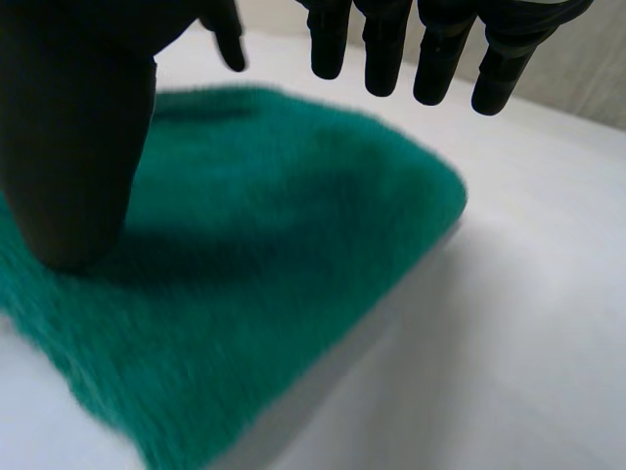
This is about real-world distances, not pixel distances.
Straight-line distance, the spot at pixel (459, 138) to the spot at pixel (544, 78): 31.2 cm.
The camera sees the spot at pixel (459, 138) at a depth of 38.1 cm.
Between the spot at pixel (209, 69) and the spot at pixel (544, 78), the greater distance from the camera belongs to the spot at pixel (544, 78).
Looking through the camera, the spot at pixel (623, 141) is about 46.6 cm away.
The 3D distance between the spot at pixel (623, 141) and the spot at pixel (490, 338) comes to 45.7 cm.
Along the camera's viewing axis, the spot at pixel (490, 338) is 16.5 cm out.
